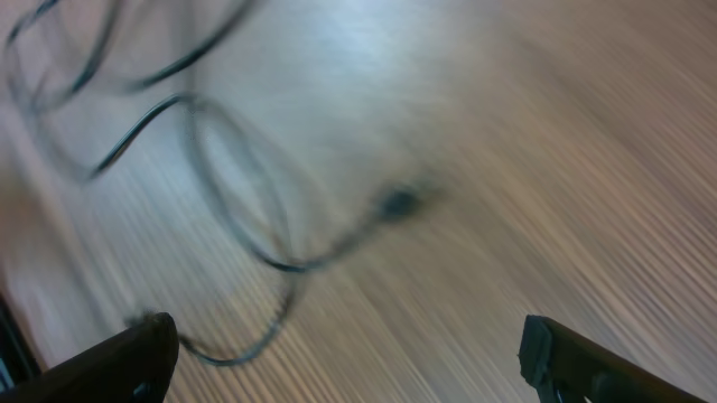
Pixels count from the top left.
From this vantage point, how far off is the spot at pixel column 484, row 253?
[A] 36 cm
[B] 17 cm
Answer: [B]
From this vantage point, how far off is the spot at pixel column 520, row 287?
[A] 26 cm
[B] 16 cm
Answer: [B]
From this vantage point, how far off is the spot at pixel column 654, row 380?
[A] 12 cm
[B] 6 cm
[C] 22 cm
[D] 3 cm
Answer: [B]
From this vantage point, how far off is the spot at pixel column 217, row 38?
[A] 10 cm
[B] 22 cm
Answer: [B]
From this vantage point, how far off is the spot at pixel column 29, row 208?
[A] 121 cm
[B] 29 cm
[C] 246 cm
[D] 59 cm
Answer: [B]
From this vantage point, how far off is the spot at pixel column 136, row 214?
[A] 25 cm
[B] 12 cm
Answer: [A]
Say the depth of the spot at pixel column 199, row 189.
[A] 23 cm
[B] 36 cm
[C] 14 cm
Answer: [A]
